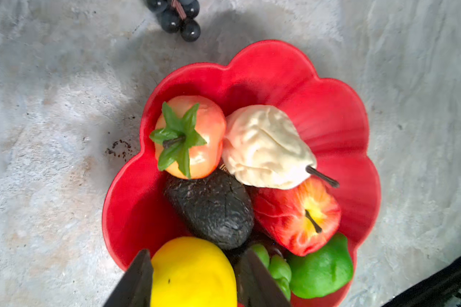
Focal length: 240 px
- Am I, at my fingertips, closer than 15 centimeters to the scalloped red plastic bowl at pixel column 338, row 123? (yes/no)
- No
